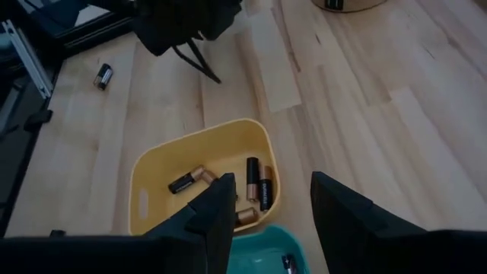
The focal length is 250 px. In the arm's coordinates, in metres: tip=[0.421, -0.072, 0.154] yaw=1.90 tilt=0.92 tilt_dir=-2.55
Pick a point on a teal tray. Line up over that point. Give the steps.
Teal tray: at (262, 251)
Where the gripper would land: (309, 234)
Error right in the picture ≈ -0.046 m
Error up in the picture ≈ -0.015 m
Picture right, in the arm's axes = (cos(yaw), sin(yaw)) = (cos(1.90), sin(1.90)) = (-0.323, 0.946)
Picture up, in the arm's axes = (-sin(yaw), cos(yaw)) = (-0.946, -0.323)
Move = error right · picture right + error up · picture up = -0.046 · (-0.323, 0.946) + (-0.015) · (-0.946, -0.323) = (0.029, -0.039) m
Goal = tip + move = (0.421, -0.072) + (0.029, -0.039) = (0.450, -0.111) m
Distance to move = √(0.029² + (-0.039)²) = 0.049 m
Lined up already (within 0.02 m)? 0.049 ≥ 0.02, so no
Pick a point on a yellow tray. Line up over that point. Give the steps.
Yellow tray: at (144, 199)
Where the gripper would land: (309, 234)
Error right in the picture ≈ -0.167 m
Error up in the picture ≈ 0.037 m
Picture right, in the arm's axes = (cos(yaw), sin(yaw)) = (cos(1.90), sin(1.90)) = (-0.323, 0.946)
Picture up, in the arm's axes = (-sin(yaw), cos(yaw)) = (-0.946, -0.323)
Move = error right · picture right + error up · picture up = -0.167 · (-0.323, 0.946) + 0.037 · (-0.946, -0.323) = (0.019, -0.170) m
Goal = tip + move = (0.421, -0.072) + (0.019, -0.170) = (0.440, -0.242) m
Distance to move = √(0.019² + (-0.170)²) = 0.171 m
Lined up already (within 0.02 m)? 0.171 ≥ 0.02, so no
